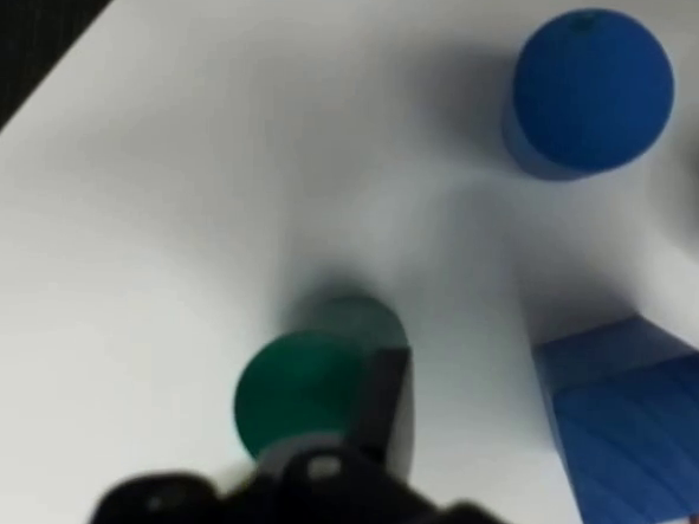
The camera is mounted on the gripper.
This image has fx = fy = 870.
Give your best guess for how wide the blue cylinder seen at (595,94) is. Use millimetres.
29
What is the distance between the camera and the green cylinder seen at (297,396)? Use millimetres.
162
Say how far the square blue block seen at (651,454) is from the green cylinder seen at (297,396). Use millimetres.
67
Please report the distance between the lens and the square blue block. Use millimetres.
163
